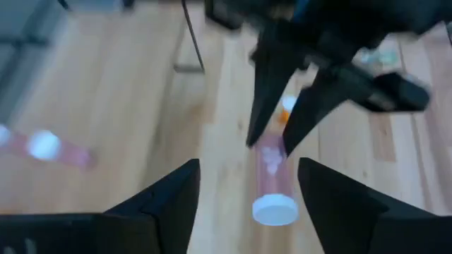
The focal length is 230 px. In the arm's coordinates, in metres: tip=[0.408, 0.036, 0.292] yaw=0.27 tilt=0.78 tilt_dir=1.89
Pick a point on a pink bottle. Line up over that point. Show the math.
Pink bottle: at (275, 207)
Spot straight below the gripper: (245, 214)
Error right in the picture ≈ 0.016 m
Error up in the picture ≈ -0.014 m, ignoring height (the point only appears above the landing spot because of the viewpoint)
Picture right, in the arm's axes = (cos(yaw), sin(yaw)) = (cos(0.27), sin(0.27)) = (0.964, 0.267)
Picture up, in the arm's axes = (-sin(yaw), cos(yaw)) = (-0.267, 0.964)
Move = error right · picture right + error up · picture up = 0.016 · (0.964, 0.267) + (-0.014) · (-0.267, 0.964) = (0.019, -0.009) m
Target = tip + move = (0.408, 0.036) + (0.019, -0.009) = (0.427, 0.027) m
Distance to move = √(0.019² + (-0.009)²) = 0.021 m
Lined up to begin with (within 0.02 m)? 0.021 ≥ 0.02, so no
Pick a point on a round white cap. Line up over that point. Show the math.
Round white cap: at (44, 143)
Spot straight below the gripper: (245, 214)
Error right in the picture ≈ -0.195 m
Error up in the picture ≈ 0.052 m
Picture right, in the arm's axes = (cos(yaw), sin(yaw)) = (cos(0.27), sin(0.27)) = (0.964, 0.267)
Picture up, in the arm's axes = (-sin(yaw), cos(yaw)) = (-0.267, 0.964)
Move = error right · picture right + error up · picture up = -0.195 · (0.964, 0.267) + 0.052 · (-0.267, 0.964) = (-0.202, -0.002) m
Target = tip + move = (0.408, 0.036) + (-0.202, -0.002) = (0.206, 0.034) m
Distance to move = √((-0.202)² + (-0.002)²) = 0.202 m
Lined up to begin with (within 0.02 m)? 0.202 ≥ 0.02, so no
